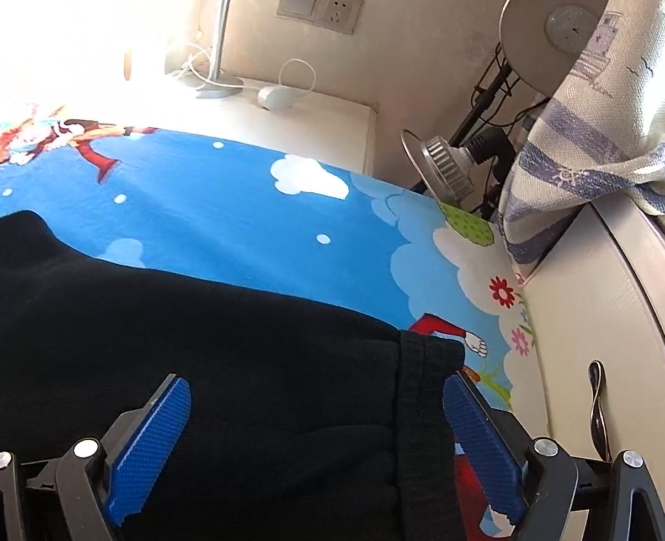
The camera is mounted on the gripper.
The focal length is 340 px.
What's the range from the camera to the cartoon-print bedsheet at [235, 219], in m?
0.305 metres.
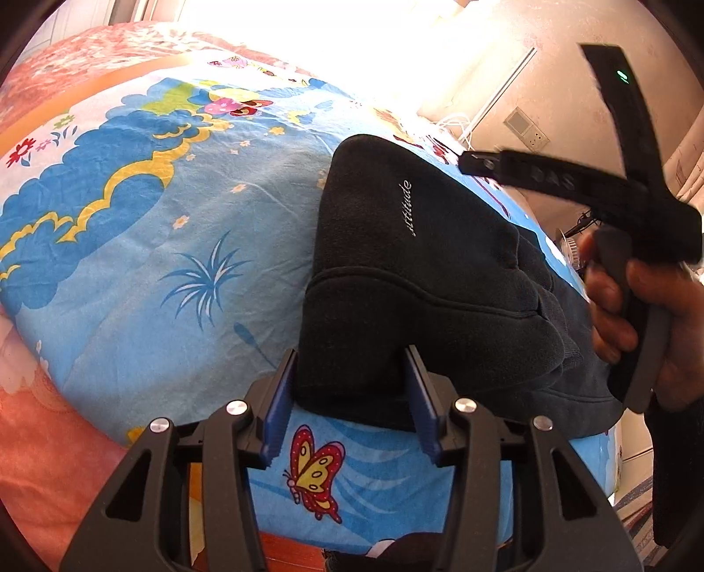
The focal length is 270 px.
What's the range from the camera to the cartoon-print bed sheet at [176, 220], in m?
0.145 metres.
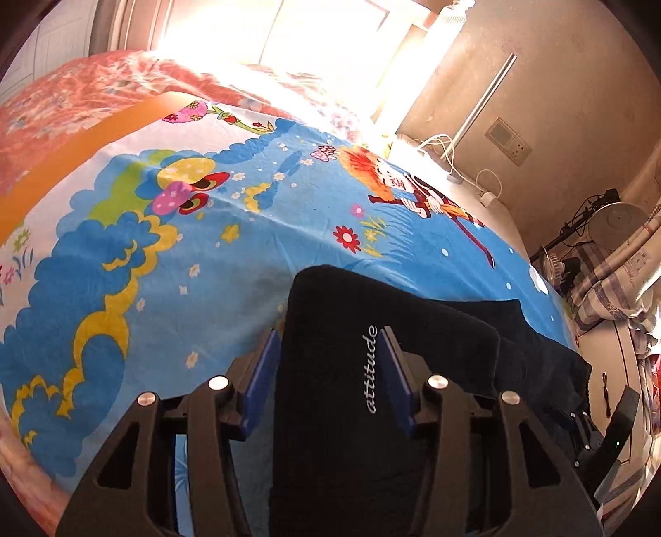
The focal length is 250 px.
What's the range from the camera to the surface at [439, 382], in m?
0.073 metres.
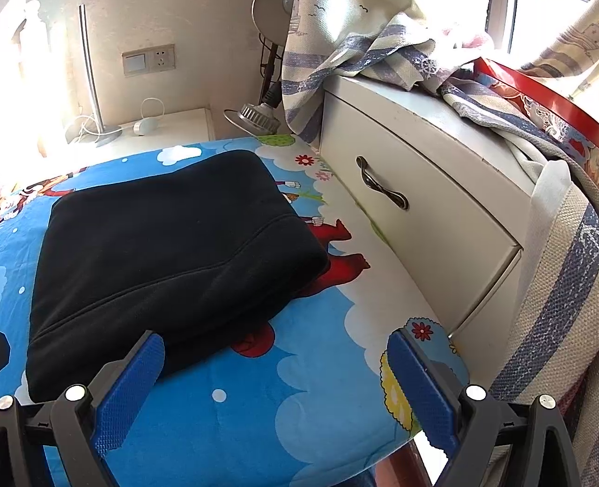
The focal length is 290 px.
What's the range from the camera to the white drawer cabinet at [423, 207], in m?
0.302 metres.
